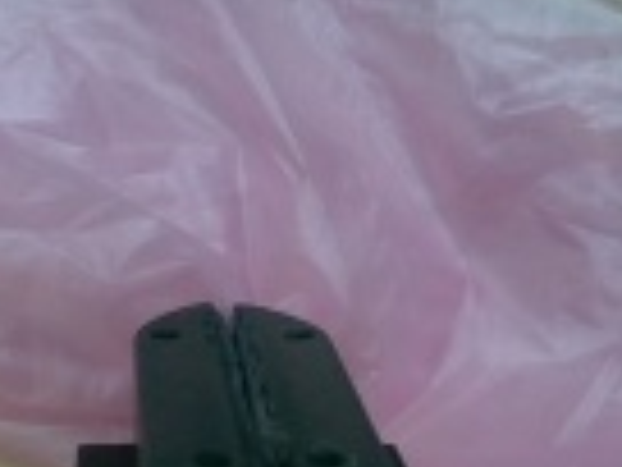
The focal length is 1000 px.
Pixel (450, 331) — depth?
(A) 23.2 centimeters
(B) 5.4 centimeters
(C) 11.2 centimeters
(C)
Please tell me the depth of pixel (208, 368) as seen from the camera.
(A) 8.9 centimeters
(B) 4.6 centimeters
(A)
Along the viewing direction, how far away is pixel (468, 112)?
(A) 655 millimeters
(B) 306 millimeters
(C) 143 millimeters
(C)
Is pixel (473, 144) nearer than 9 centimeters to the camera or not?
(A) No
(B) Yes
(A)
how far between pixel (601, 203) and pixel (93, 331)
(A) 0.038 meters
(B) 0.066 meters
(B)
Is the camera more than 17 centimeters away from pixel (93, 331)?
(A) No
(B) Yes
(A)
